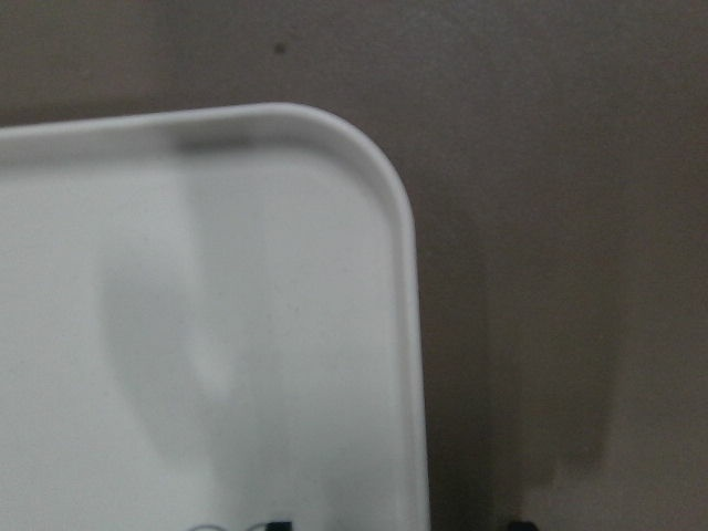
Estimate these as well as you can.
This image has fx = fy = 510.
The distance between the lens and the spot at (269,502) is 5.9 inches.
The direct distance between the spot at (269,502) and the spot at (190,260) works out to 2.9 inches.
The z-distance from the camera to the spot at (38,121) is 5.6 inches.
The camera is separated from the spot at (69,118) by 5.5 inches.
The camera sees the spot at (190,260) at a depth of 5.6 inches.
